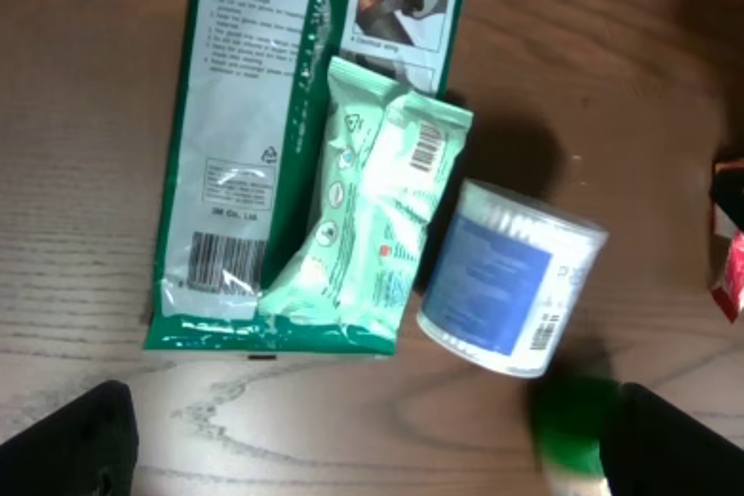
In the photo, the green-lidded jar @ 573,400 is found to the right of the gripper.
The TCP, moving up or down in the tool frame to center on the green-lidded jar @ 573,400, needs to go 226 mm down.
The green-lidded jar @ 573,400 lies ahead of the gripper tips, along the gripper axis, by 237 mm.
